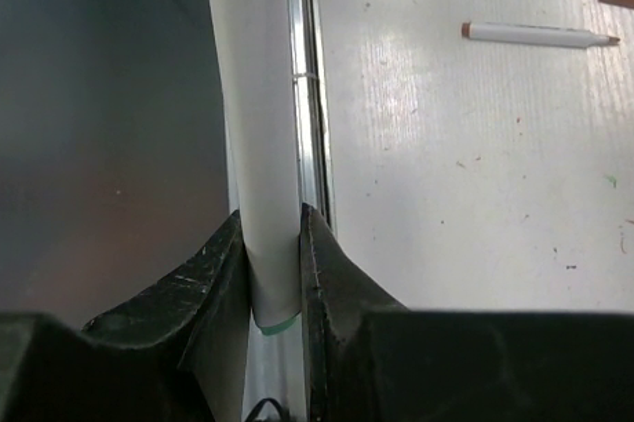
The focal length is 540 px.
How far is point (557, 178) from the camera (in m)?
0.403
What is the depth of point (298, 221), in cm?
12.0
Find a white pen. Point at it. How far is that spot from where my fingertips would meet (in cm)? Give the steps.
Where the fingertips would meet: at (276, 219), depth: about 14.9 cm
White pen: at (538, 36), depth: about 41.6 cm
Forward = object depth - fingertip depth = 41.6 - 14.9 = 26.7 cm
Right of the fingertips: about 19.2 cm
Down from the fingertips: about -10.7 cm
Total distance = sqrt(forward^2 + right^2 + down^2) = sqrt(26.7^2 + 19.2^2 + (-10.7)^2) = 34.6 cm
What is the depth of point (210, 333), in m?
0.076
